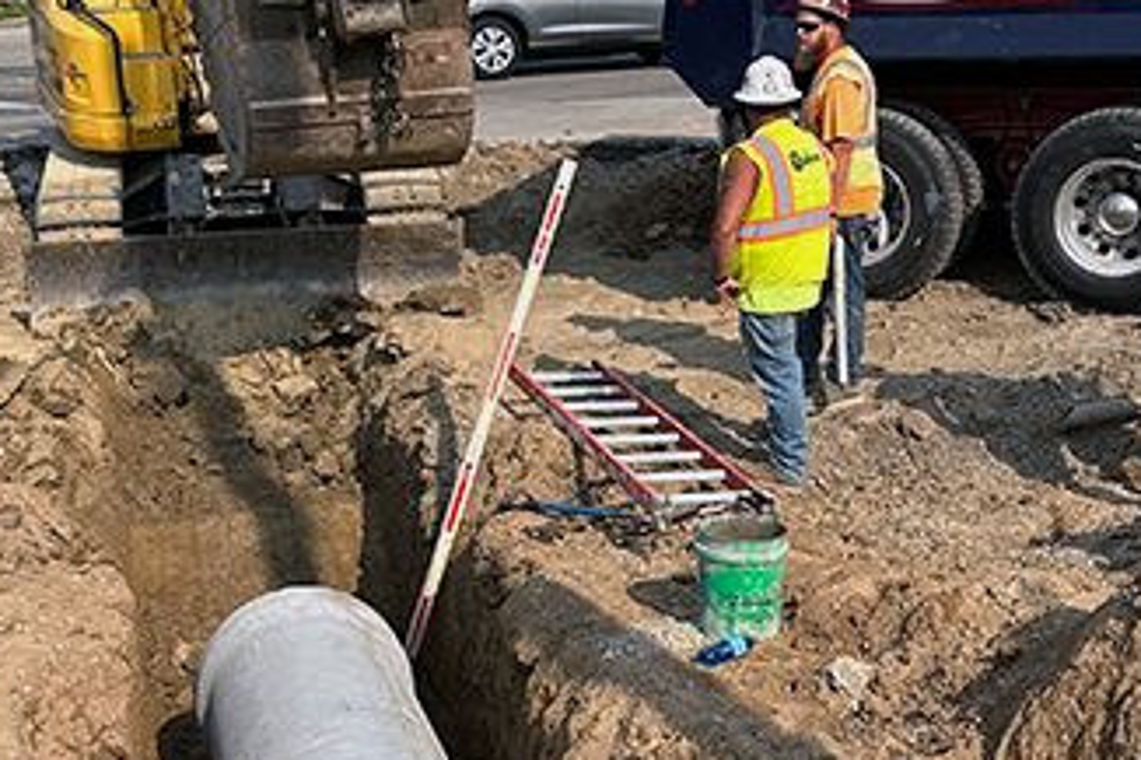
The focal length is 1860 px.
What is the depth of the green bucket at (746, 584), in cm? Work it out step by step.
Edge pixels: (748, 512), (748, 640)
Physical size: about 38.3 cm
Size in the image = 640 - 512 = 128 px
Depth = focal length * physical size / size in the image = 1860 * 38.3 / 128 = 556.5 cm
